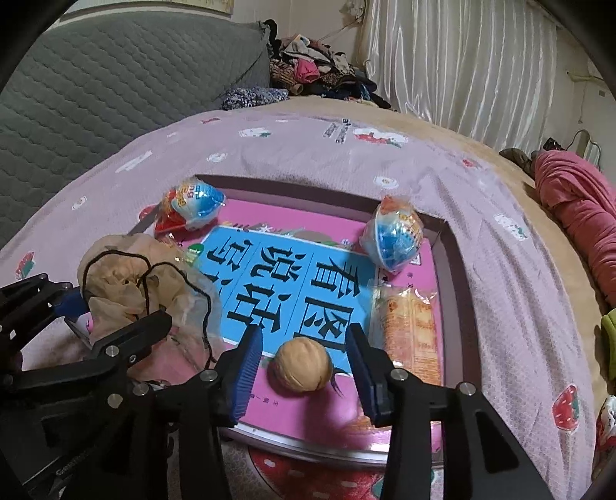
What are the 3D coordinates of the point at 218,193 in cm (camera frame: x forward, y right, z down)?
(21.5, -8.7, -7.5)

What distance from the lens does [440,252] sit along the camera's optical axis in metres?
0.212

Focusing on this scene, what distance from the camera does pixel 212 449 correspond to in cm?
4.4

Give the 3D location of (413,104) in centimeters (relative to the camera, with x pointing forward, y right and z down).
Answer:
(159.7, 97.9, -149.7)

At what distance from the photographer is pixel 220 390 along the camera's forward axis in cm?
7.1

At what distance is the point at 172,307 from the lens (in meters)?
0.132

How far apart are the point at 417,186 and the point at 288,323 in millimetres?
276

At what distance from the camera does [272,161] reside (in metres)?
0.325

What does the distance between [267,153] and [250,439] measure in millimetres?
377

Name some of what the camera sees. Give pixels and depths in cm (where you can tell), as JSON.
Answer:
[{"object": "pouch", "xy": [127, 281], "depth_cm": 11.8}, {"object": "tray", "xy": [458, 277], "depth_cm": 17.5}, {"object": "walnut", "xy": [302, 367], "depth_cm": 11.8}, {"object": "grey cushion", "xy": [116, 77]}]

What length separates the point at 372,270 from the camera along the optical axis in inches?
7.92

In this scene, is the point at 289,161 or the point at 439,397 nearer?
the point at 439,397

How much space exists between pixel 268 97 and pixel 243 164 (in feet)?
2.911

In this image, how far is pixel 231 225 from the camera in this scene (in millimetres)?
235

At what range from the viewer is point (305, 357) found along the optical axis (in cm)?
12.0

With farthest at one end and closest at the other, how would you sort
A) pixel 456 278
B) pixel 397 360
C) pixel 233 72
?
pixel 233 72 → pixel 456 278 → pixel 397 360

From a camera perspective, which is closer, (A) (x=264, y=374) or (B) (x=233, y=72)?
(A) (x=264, y=374)

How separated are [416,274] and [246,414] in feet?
0.583
